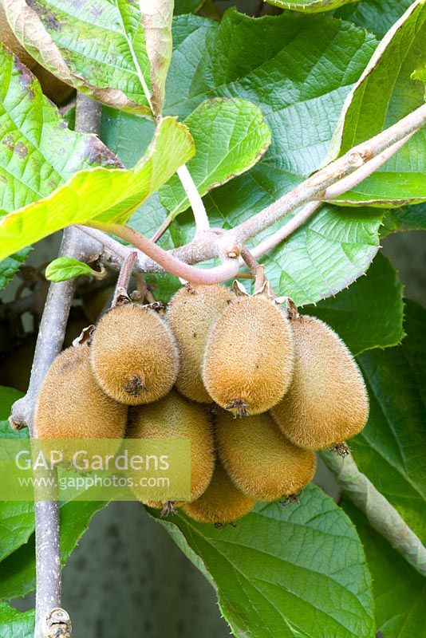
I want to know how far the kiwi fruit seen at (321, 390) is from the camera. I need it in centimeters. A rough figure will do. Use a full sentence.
In camera coordinates, the kiwi fruit seen at (321, 390) has a depth of 52 centimeters.
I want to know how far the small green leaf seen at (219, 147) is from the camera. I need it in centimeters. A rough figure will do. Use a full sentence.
In camera coordinates, the small green leaf seen at (219, 147) has a depth of 64 centimeters.
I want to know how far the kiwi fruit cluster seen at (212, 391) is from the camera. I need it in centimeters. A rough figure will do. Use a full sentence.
In camera coordinates, the kiwi fruit cluster seen at (212, 391) has a depth of 51 centimeters.
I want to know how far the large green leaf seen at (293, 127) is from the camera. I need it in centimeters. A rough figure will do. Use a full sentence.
In camera coordinates, the large green leaf seen at (293, 127) has a depth of 67 centimeters.
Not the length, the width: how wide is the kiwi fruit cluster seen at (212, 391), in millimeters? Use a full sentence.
The kiwi fruit cluster seen at (212, 391) is roughly 140 millimeters across.
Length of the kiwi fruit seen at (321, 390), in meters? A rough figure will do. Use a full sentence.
Based on the photo, the length of the kiwi fruit seen at (321, 390) is estimated at 0.06 meters.
